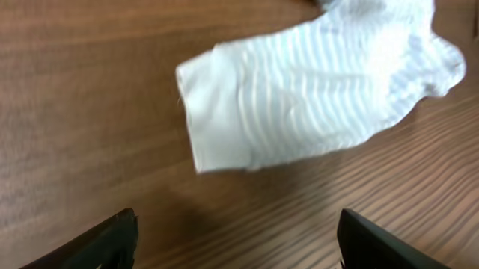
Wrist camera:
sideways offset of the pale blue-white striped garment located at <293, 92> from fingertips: Right 4 cm.
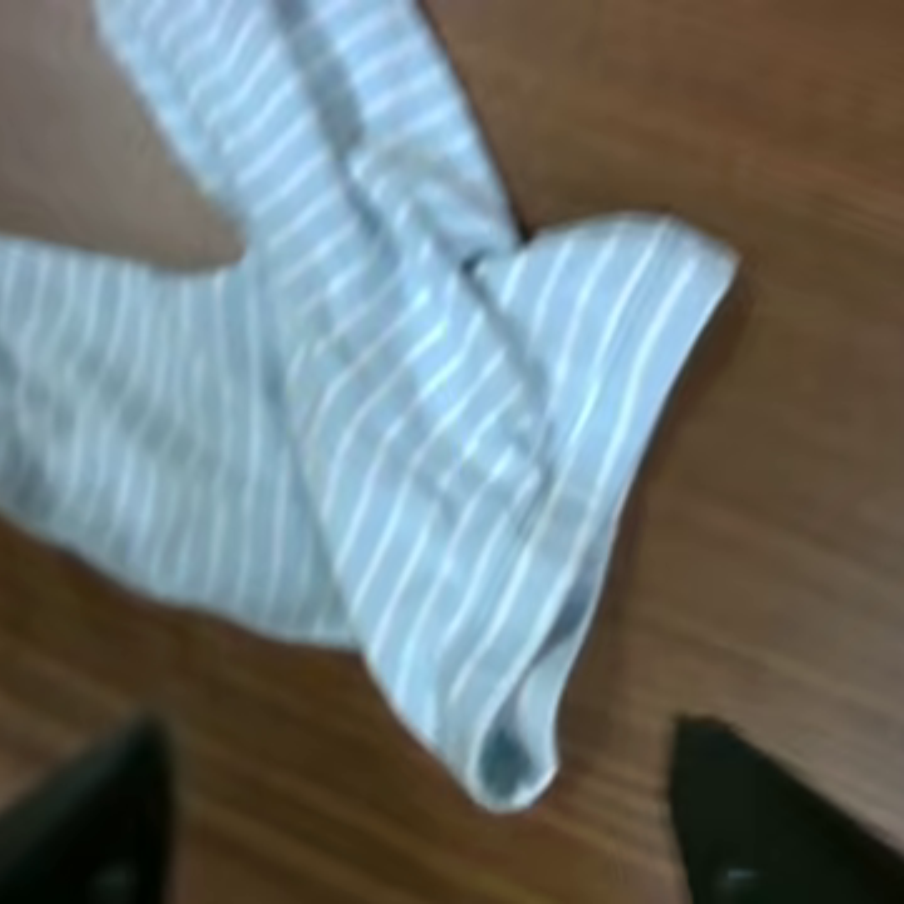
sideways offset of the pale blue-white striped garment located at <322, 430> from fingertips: Left 4 cm.
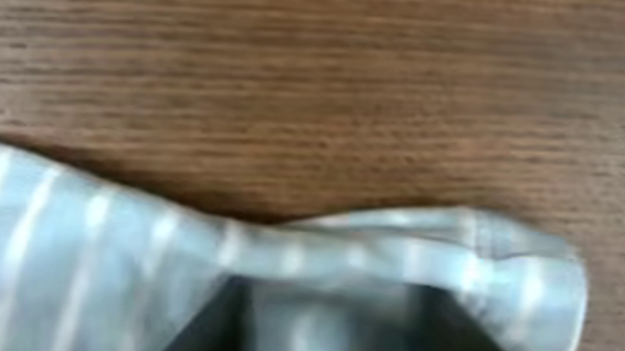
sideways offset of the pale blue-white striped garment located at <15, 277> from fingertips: Left 5 cm.
